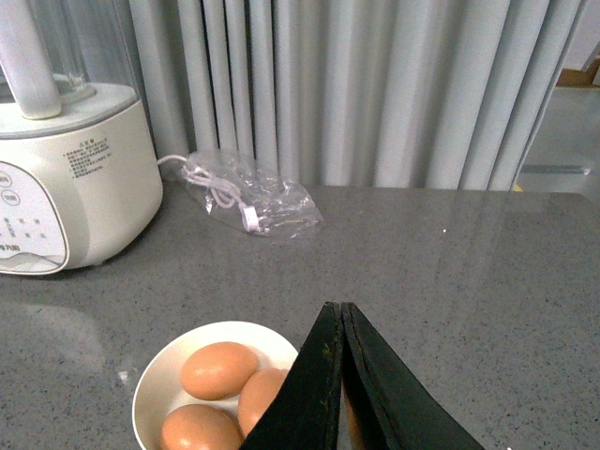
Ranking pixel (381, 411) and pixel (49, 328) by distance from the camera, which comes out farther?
pixel (49, 328)
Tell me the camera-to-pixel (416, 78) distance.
20.9 in
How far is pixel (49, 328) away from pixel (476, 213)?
22.0 in
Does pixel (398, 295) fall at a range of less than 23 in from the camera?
yes
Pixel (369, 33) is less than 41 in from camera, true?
yes
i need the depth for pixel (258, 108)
22.3 in
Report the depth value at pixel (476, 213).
21.9 in
